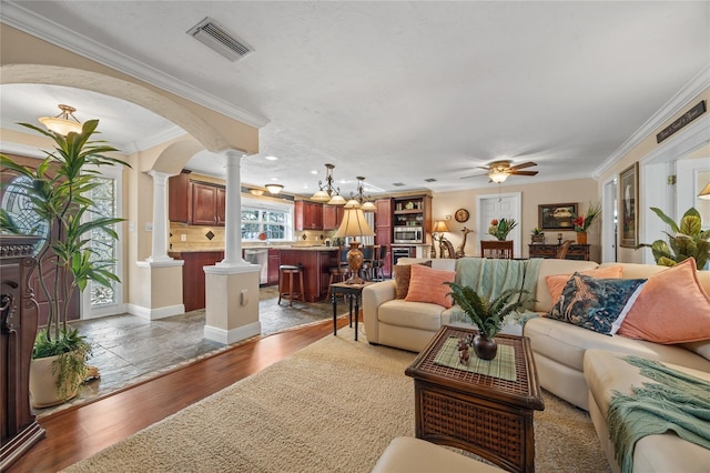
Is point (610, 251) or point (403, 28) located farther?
point (610, 251)

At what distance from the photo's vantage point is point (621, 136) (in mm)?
3672

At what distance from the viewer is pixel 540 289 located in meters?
2.67

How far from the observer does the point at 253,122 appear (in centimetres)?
312

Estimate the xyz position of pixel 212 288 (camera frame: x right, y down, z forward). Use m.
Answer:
(-1.59, 0.57, 3.11)

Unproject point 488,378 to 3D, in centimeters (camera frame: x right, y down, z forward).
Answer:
(61, 65, 128)

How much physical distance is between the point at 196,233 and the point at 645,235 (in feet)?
23.4

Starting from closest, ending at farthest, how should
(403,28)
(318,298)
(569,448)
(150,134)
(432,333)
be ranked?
1. (569,448)
2. (403,28)
3. (432,333)
4. (150,134)
5. (318,298)

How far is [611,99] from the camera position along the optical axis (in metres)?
2.72

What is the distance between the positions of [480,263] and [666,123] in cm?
244

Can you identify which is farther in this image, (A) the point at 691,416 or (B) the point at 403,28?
(B) the point at 403,28

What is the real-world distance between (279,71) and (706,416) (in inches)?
116

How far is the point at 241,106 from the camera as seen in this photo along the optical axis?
2836 mm

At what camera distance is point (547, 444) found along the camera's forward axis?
1.52m

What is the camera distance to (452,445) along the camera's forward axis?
4.28 ft

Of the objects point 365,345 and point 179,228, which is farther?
point 179,228

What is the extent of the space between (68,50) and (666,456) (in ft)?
11.7

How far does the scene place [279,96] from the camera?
104 inches

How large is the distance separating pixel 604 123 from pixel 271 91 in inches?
149

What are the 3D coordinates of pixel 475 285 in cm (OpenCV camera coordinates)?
(129, 53, 300)

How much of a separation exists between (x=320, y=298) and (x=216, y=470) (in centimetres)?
368

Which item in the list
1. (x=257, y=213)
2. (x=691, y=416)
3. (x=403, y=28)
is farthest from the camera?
(x=257, y=213)

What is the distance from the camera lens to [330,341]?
10.0ft
